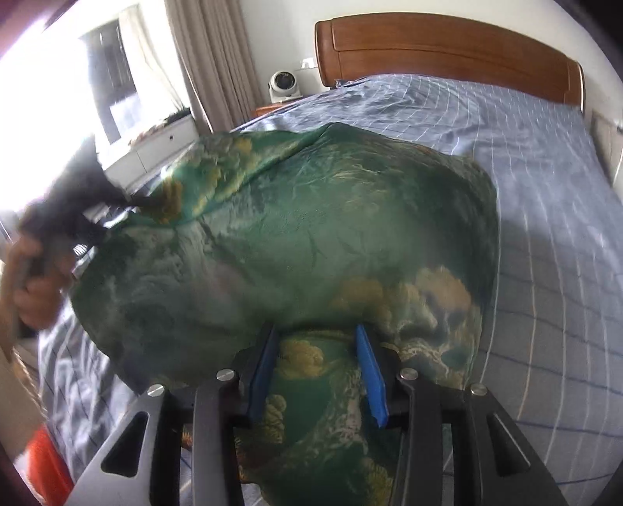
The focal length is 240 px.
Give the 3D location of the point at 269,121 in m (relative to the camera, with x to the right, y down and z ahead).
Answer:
(-0.152, -0.476, 0.675)

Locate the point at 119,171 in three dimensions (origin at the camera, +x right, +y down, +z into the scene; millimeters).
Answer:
(-1525, -735, 1284)

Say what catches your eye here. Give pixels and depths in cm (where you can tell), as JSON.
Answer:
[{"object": "small white fan", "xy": [282, 84], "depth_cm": 155.0}, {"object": "wooden headboard", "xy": [448, 51]}, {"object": "garment", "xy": [292, 234]}]

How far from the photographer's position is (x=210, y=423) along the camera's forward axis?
51 millimetres

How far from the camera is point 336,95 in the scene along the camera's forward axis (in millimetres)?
909

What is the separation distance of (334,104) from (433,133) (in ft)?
1.559

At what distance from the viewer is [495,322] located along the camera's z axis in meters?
0.135

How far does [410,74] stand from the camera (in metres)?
0.911

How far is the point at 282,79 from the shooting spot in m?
1.544

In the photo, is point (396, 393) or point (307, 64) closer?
point (396, 393)

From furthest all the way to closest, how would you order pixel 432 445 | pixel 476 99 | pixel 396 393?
pixel 476 99
pixel 396 393
pixel 432 445

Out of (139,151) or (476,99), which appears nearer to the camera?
(476,99)

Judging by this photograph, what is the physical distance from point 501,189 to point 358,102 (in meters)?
0.745

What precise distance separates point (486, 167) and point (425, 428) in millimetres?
460

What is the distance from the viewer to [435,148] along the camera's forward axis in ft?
1.288

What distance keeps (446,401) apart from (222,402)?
72 millimetres

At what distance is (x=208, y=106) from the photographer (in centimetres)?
154.3

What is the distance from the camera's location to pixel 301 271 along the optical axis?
0.124 metres
